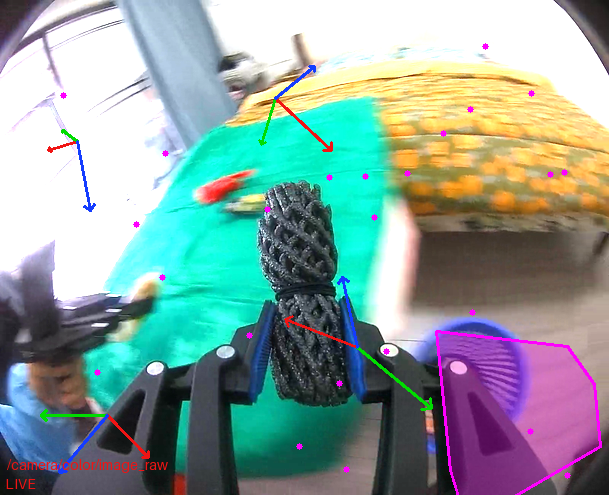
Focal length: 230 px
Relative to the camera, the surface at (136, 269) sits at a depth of 0.402 metres.
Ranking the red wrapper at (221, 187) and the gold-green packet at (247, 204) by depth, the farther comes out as the red wrapper.
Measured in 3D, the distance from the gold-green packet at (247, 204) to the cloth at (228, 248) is 0.083 metres.
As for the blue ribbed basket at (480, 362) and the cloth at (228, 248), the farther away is the blue ribbed basket.
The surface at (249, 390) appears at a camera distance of 0.061 metres.
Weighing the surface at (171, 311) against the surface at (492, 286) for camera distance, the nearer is the surface at (171, 311).
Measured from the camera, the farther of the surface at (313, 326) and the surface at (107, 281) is the surface at (107, 281).
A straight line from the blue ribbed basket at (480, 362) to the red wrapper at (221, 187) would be 0.695 metres long.
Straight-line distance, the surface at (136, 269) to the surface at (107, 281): 0.136 metres.
